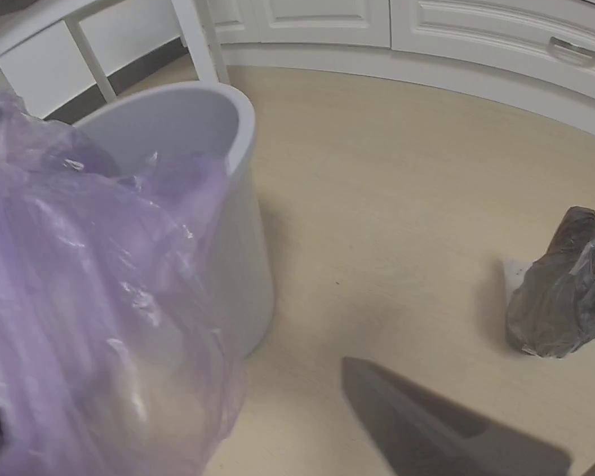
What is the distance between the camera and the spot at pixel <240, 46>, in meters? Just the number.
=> 0.842
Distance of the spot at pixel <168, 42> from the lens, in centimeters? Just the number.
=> 105.9
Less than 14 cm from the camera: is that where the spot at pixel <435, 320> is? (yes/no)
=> no
